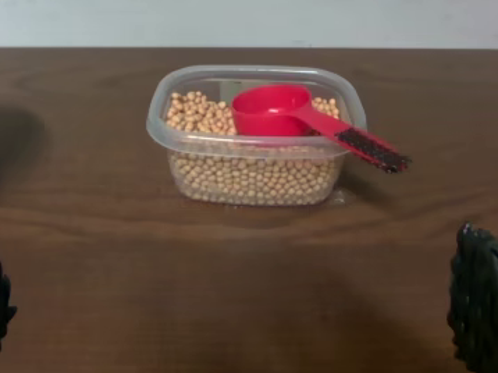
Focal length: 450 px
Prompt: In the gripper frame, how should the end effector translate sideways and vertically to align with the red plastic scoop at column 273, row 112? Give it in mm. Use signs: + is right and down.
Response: [39, 62]

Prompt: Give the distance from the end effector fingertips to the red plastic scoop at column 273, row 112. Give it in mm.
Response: 248

